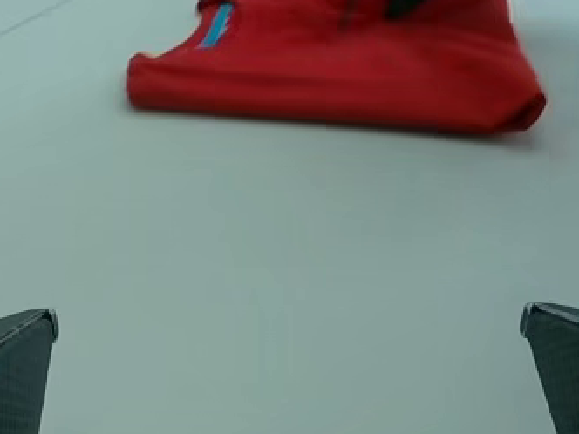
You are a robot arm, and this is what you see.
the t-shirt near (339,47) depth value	43cm
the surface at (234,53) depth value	42cm
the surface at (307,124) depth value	37cm
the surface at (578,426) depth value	9cm
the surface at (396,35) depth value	45cm
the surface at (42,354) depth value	9cm
